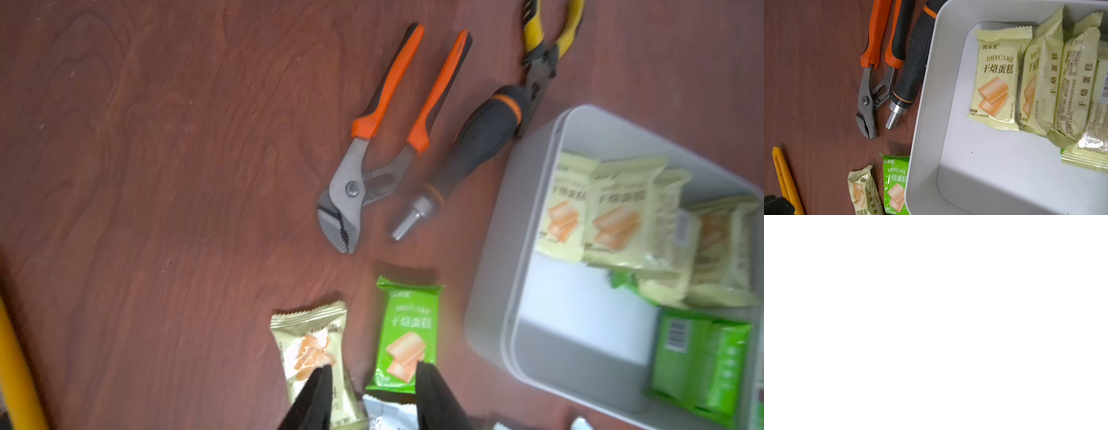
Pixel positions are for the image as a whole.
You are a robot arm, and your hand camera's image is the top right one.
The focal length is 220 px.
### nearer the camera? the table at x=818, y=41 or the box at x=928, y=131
box

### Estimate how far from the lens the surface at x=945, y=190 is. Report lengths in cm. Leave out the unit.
24.9

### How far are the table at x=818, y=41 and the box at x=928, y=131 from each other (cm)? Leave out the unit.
28.3

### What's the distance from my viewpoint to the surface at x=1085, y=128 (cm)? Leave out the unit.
14.6

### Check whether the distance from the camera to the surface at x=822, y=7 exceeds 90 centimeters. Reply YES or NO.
NO

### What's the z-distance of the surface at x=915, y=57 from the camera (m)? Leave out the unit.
0.250

